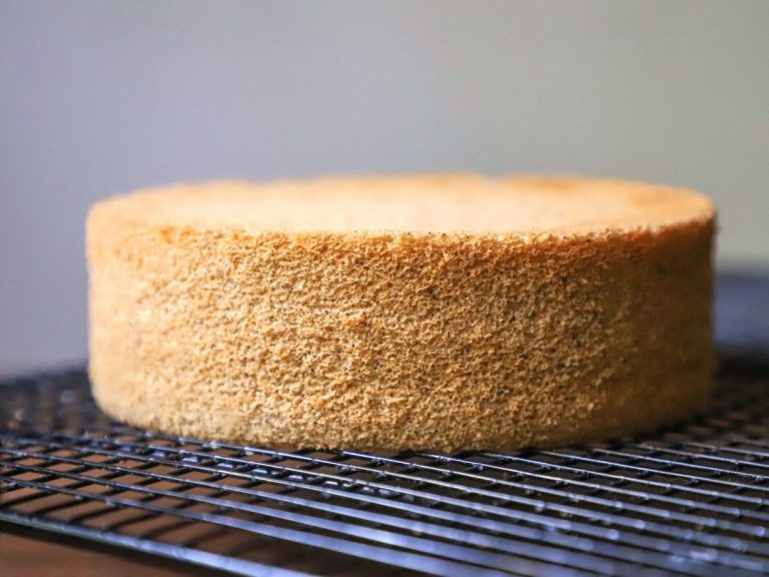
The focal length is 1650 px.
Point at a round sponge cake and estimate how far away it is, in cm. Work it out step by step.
Location: (403, 311)
Opposite edges: (92, 311), (708, 311)
Size in the image = 708 - 92 = 616 px
Physical size: about 19.7 cm
Distance = focal length * physical size / size in the image = 1650 * 19.7 / 616 = 52.8 cm
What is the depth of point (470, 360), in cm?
51.8
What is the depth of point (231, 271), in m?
0.53
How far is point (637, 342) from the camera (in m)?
0.54
